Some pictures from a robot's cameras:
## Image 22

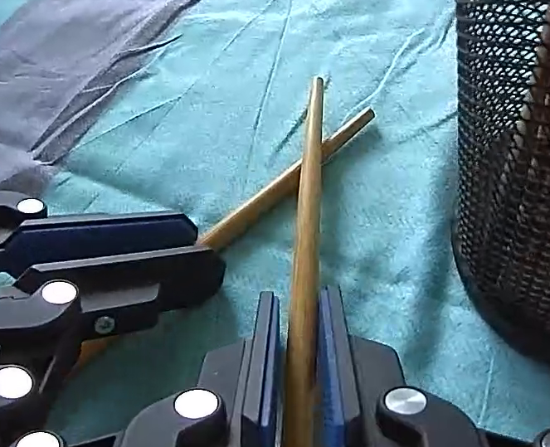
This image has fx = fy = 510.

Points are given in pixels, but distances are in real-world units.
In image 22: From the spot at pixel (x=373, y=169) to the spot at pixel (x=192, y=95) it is 8.1 centimeters.
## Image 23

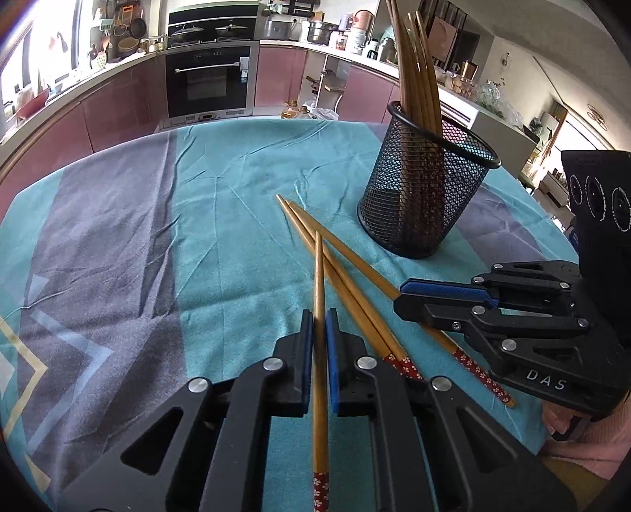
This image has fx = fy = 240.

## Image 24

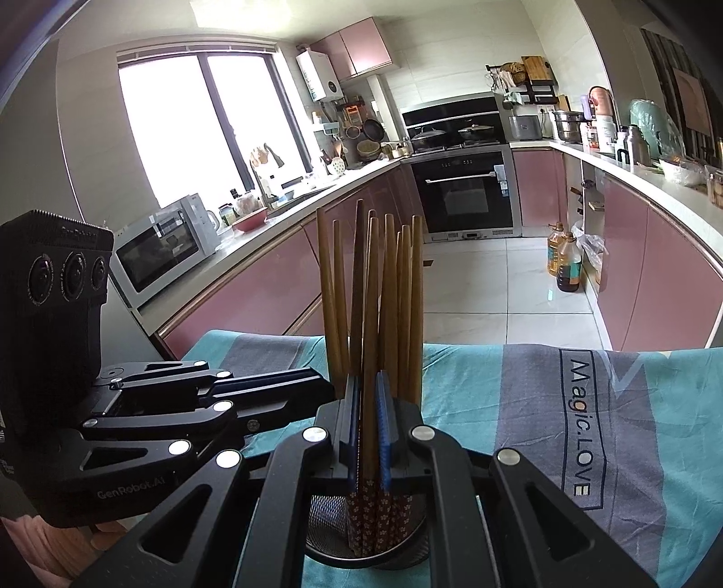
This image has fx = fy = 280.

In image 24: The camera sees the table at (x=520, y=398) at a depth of 21.2 centimeters.
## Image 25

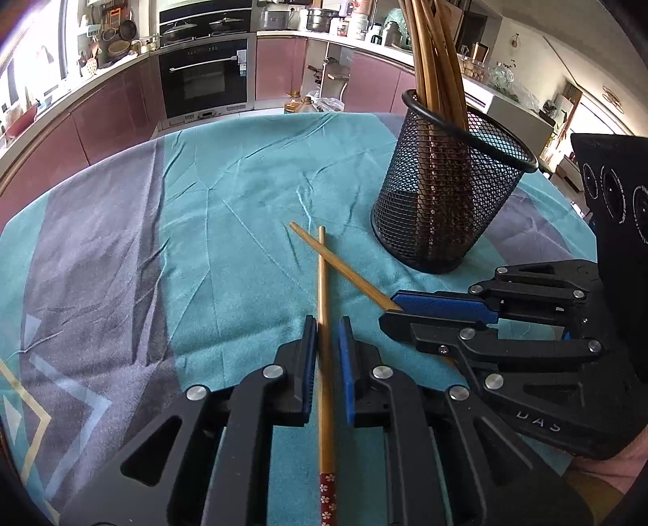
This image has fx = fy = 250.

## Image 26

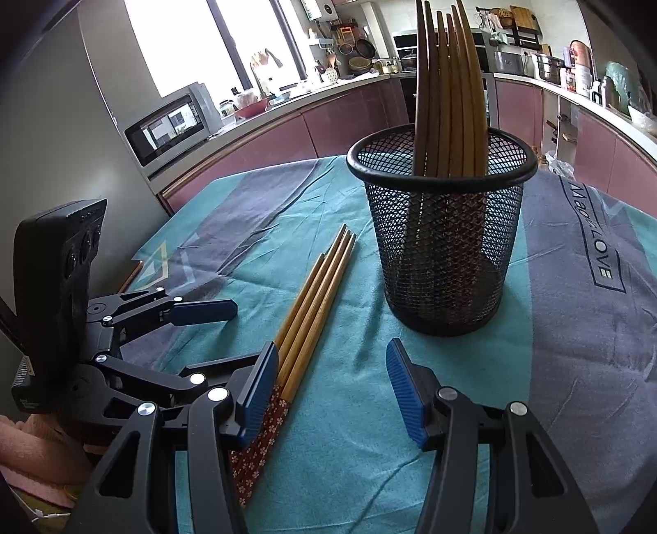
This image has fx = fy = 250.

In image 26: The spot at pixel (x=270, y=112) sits 78.1 centimeters from the camera.
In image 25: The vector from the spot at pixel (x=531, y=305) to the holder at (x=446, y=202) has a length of 7.3 centimeters.
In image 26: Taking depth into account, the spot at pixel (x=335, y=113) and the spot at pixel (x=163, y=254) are 121.2 centimeters apart.
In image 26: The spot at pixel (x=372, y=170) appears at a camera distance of 8.4 centimeters.
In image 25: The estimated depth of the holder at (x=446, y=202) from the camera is 12.0 centimeters.
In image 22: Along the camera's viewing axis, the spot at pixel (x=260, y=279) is 13.9 centimeters out.
